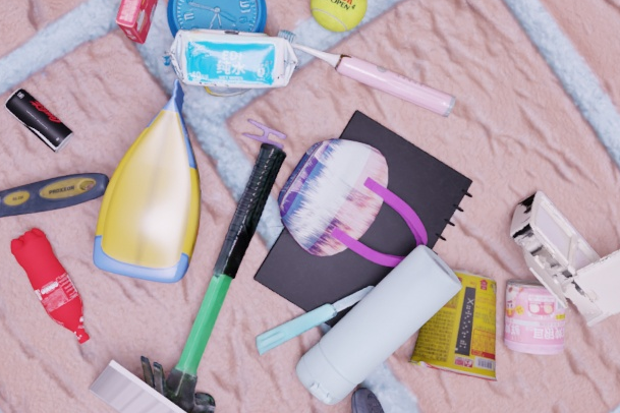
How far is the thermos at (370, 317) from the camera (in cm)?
103.1
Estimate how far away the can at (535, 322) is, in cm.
106.9
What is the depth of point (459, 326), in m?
1.008
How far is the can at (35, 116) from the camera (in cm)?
107.1
